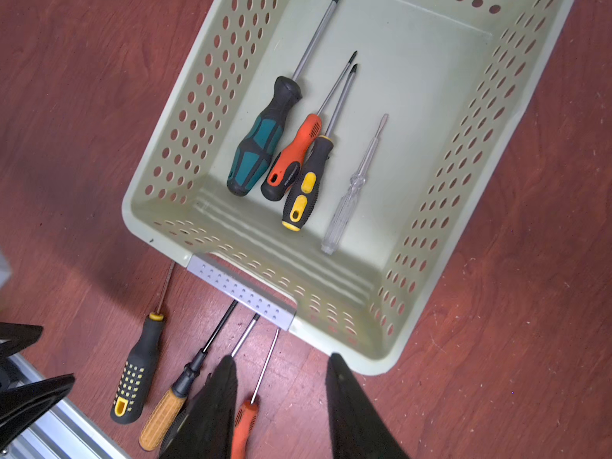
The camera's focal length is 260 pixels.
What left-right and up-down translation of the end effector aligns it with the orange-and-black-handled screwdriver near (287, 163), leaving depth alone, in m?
Left 0.00 m, up 0.03 m.
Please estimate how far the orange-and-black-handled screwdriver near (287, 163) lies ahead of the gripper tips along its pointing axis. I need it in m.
About 0.17 m.
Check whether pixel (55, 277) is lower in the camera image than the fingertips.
No.
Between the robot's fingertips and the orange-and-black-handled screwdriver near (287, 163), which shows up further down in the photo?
The robot's fingertips.
